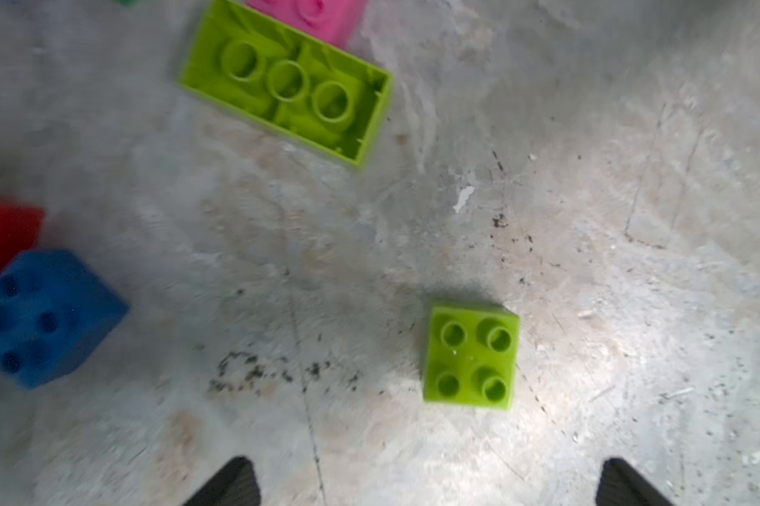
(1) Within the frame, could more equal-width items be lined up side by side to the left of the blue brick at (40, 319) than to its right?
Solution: no
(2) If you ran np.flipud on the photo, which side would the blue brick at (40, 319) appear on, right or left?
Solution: left
